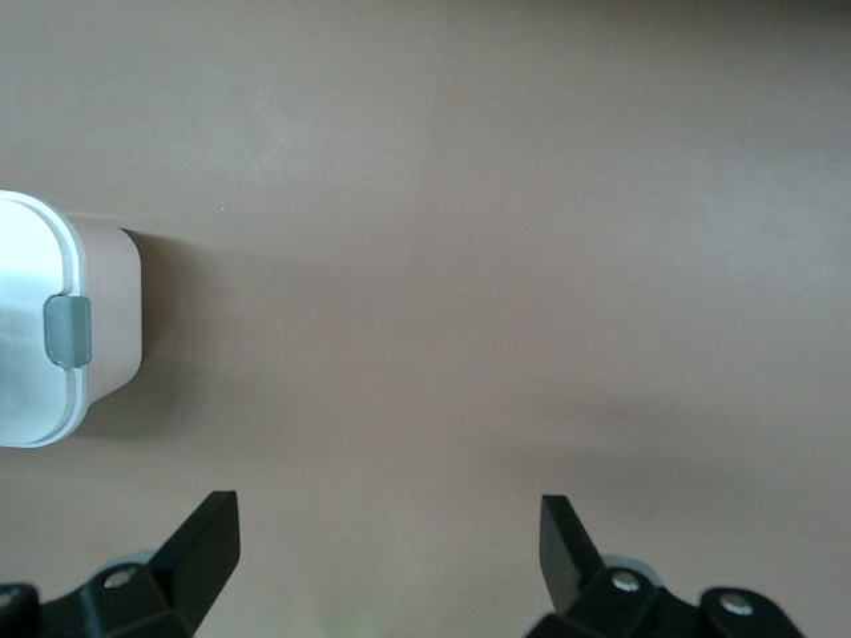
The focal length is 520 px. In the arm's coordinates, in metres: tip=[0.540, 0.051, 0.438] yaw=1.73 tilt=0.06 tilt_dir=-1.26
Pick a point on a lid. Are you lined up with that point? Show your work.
Lid: at (45, 313)
Going straight down, the gripper lands at: (437, 325)
Gap right in the image ~ -0.338 m
Gap up in the image ~ 0.036 m
Image right, in the arm's axes = (cos(yaw), sin(yaw)) = (cos(1.73), sin(1.73)) = (-0.159, 0.987)
Image up, in the arm's axes = (-sin(yaw), cos(yaw)) = (-0.987, -0.159)
Move = gap right * image right + gap up * image up = -0.338 * (-0.159, 0.987) + 0.036 * (-0.987, -0.159) = (0.018, -0.339) m
New position = tip + move = (0.540, 0.051) + (0.018, -0.339) = (0.558, -0.288) m
Distance to move = sqrt(0.018**2 + (-0.339)**2) = 0.339 m
Lined up (within 0.02 m)? 0.339 >= 0.02, so no
